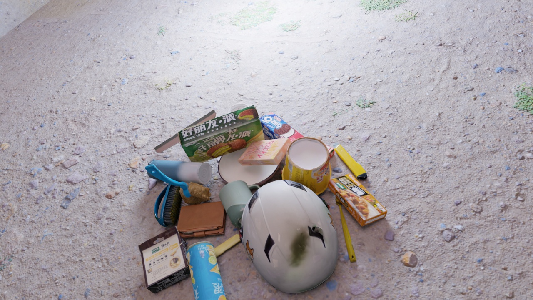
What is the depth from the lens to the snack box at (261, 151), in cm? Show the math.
Edges: (238, 160), (291, 141)
Real span across the view ≈ 15.9 cm
Apparent span = √((291 − 238)² + (160 − 141)²) = 56 px
Focal length ≈ 380 px
Depth = focal length × real span ÷ apparent span = 380 × 15.9 ÷ 56 = 107.9 cm
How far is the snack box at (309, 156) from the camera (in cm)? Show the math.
Edges: (286, 152), (332, 152)
Real span across the view ≈ 13.3 cm
Apparent span = 332 − 286 = 46 px
Depth = focal length × real span ÷ apparent span = 380 × 13.3 ÷ 46 = 109.9 cm
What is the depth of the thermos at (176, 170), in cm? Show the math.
Edges: (149, 163), (211, 167)
Real span across the view ≈ 18.9 cm
Apparent span = √((211 − 149)² + (167 − 163)²) = 62 px
Depth = focal length × real span ÷ apparent span = 380 × 18.9 ÷ 62 = 115.8 cm
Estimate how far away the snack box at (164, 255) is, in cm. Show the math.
Edges: (143, 269), (187, 247)
Real span across the view ≈ 12.5 cm
Apparent span = √((187 − 143)² + (269 − 247)²) = 49 px
Depth = focal length × real span ÷ apparent span = 380 × 12.5 ÷ 49 = 96.9 cm
